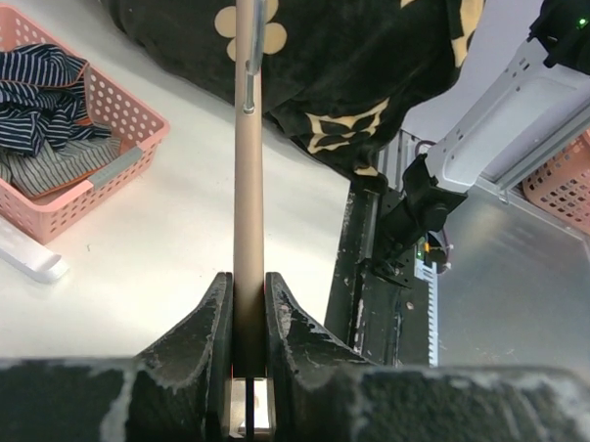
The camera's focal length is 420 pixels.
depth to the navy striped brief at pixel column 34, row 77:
43.8 cm
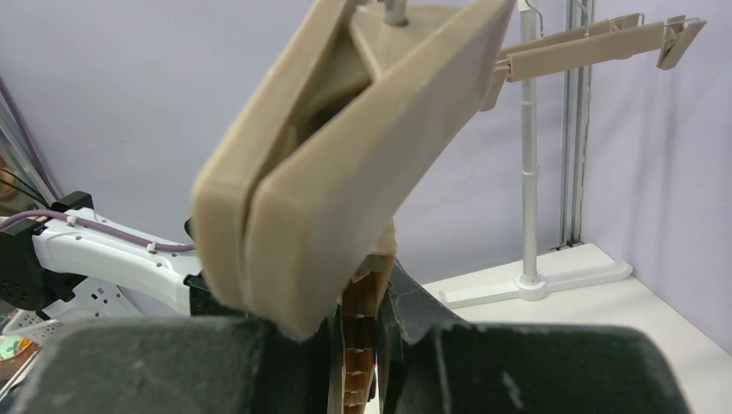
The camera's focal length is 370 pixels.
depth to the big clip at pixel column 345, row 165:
5.6 cm
